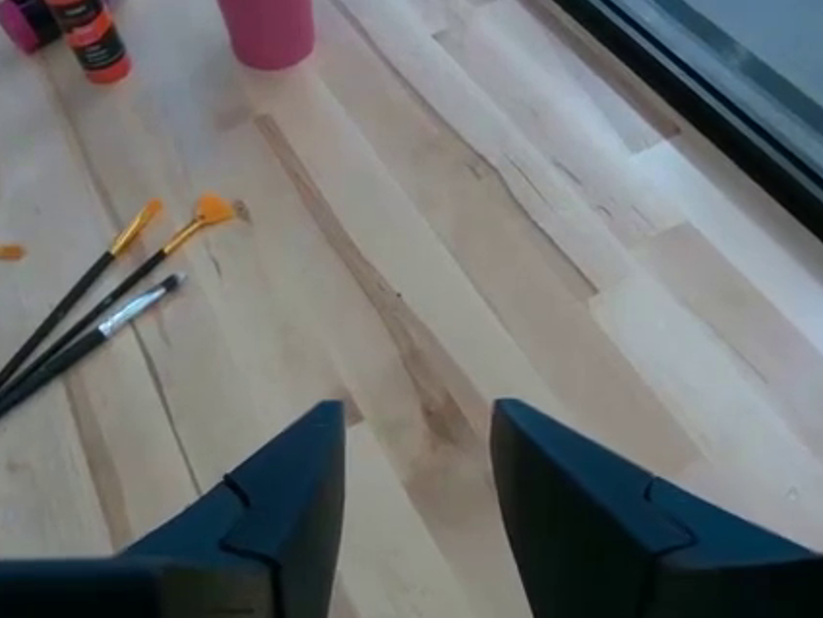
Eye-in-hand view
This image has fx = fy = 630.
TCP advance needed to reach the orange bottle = 37.5 centimeters
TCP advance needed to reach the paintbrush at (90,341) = 21.6 centimeters
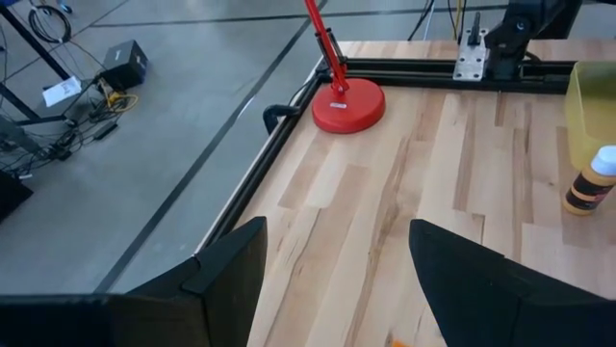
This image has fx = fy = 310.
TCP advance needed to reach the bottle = 23.7 centimeters
